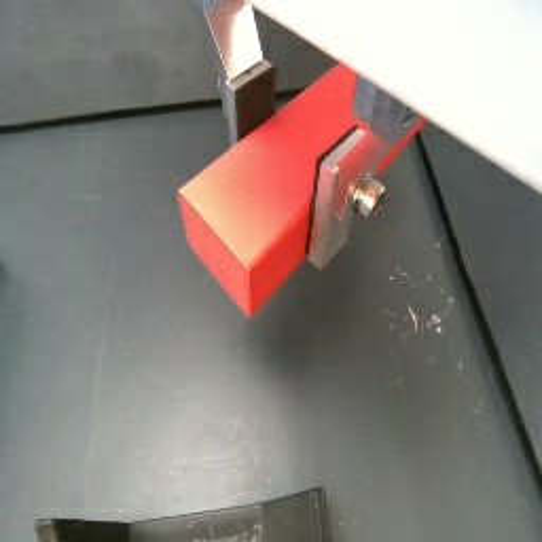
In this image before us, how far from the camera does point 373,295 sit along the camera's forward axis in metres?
0.23

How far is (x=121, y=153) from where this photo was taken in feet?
0.95

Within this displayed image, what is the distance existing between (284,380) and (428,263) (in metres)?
0.12

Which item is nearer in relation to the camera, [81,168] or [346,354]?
[346,354]

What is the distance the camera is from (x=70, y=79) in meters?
0.29

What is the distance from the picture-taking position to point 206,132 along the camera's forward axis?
0.30 metres

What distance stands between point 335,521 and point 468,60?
173mm

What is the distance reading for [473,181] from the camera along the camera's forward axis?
0.23m

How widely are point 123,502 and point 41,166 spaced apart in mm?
229

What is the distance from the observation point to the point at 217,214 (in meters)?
0.12

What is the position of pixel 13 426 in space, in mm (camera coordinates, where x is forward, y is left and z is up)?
(202, 155, -71)

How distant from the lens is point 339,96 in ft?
0.51

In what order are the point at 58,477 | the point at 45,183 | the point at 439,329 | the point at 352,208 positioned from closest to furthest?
1. the point at 352,208
2. the point at 58,477
3. the point at 439,329
4. the point at 45,183

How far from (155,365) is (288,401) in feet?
0.29

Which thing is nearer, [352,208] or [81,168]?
[352,208]

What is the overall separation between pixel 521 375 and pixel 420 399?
0.06 m

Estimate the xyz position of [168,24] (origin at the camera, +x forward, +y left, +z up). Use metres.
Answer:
(0.284, 0.083, 0.162)

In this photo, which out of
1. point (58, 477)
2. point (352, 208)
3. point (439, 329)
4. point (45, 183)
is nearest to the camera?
point (352, 208)

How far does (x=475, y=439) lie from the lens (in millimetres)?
190

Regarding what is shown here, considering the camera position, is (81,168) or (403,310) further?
(81,168)

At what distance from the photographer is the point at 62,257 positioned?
250mm

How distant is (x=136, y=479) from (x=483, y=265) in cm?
23.7

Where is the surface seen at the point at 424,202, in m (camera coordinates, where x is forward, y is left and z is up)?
(0.257, -0.125, 0.042)
